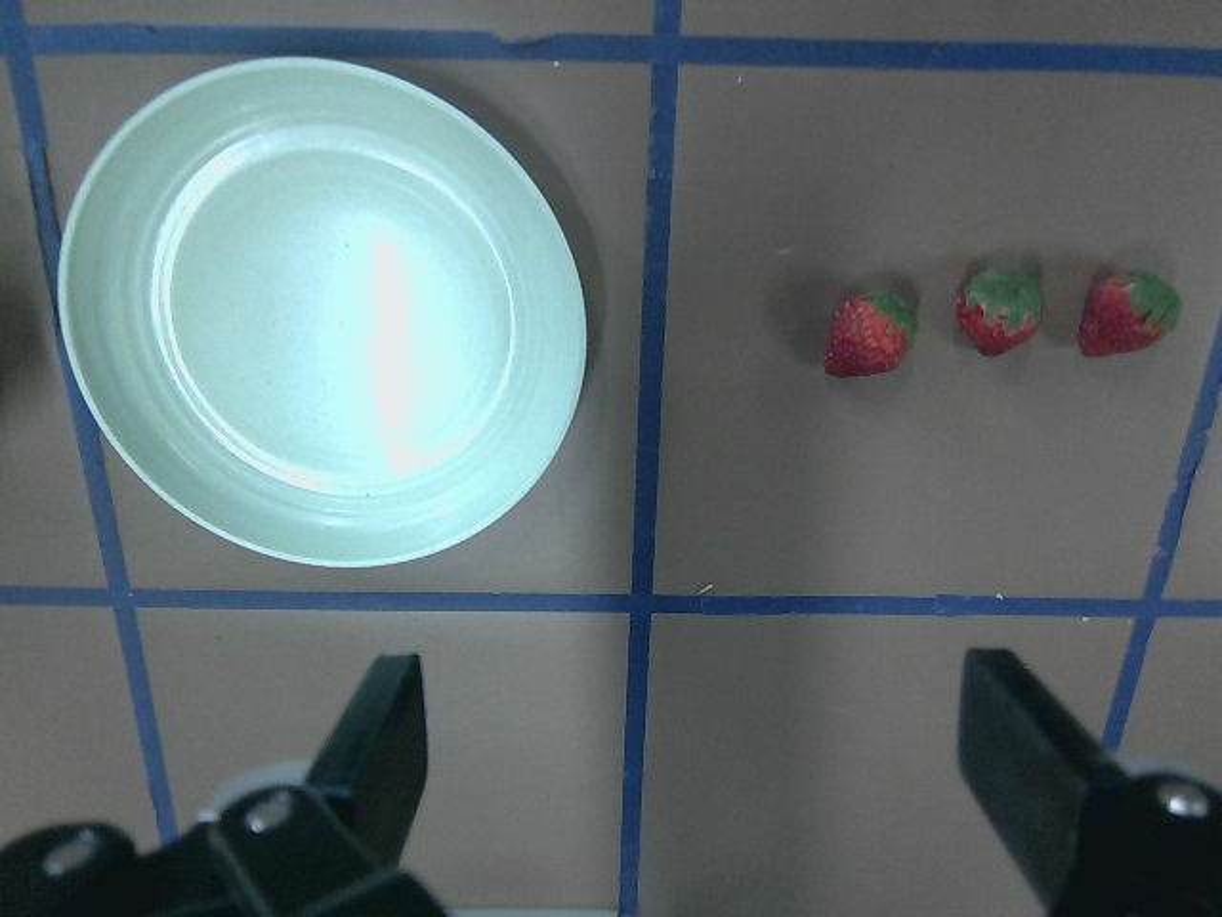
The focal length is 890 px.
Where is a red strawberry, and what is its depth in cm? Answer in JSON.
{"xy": [875, 323], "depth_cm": 34.1}
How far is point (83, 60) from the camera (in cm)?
32.6
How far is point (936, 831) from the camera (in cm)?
47.0
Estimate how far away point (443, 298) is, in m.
0.354
